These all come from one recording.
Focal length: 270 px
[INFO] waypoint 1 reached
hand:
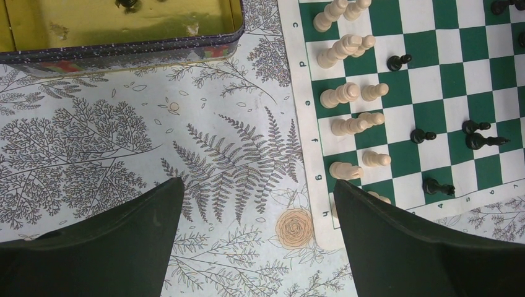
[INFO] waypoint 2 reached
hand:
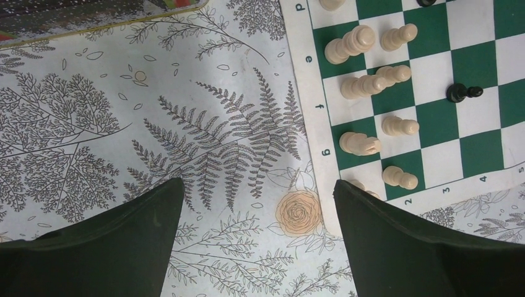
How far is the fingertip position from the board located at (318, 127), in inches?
3.3 inches.
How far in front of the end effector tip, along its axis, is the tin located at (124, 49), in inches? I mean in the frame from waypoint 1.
3.3 inches.
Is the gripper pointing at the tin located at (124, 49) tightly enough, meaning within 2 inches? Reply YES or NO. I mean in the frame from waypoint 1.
NO.
